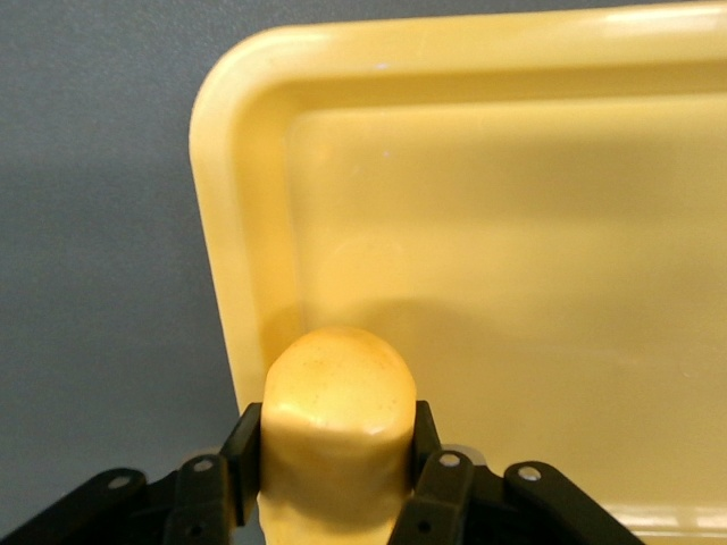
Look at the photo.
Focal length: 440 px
Q1. How far away does pixel (21, 244) sit from the point where this was shot, in millimetres? Roughly is fine.
A1. Maybe 194mm.

Q2. What depth does the camera see the potato at (337, 386) at, in millimetres? Roughly is fine.
A2. Somewhere near 140mm.

Q3. Guess how far pixel (232, 90) is from the lens. (in millimetres) Roughly is fine.
A3. Pixel (232, 90) sits about 135mm away.

Q4. So how far away from us is pixel (470, 94) in this picture, in millimetres? Roughly is fine.
A4. About 152mm from the camera.

Q5. how much further back is pixel (212, 383) compared to pixel (509, 224)
(in millimetres) Roughly is fine.
A5. The gap is 43mm.

Q6. What is the depth value of pixel (567, 76), in millimetres? Roughly is fine.
A6. Maybe 139mm.

Q7. how far away is pixel (145, 254) from the camera in this shot
(in millimetres) Roughly is fine.
A7. It's roughly 192mm from the lens.

Q8. How much distance lies between pixel (145, 254) and the potato at (337, 386), point to point, in millimetres? Roughly is fine.
A8. It comes to 111mm.

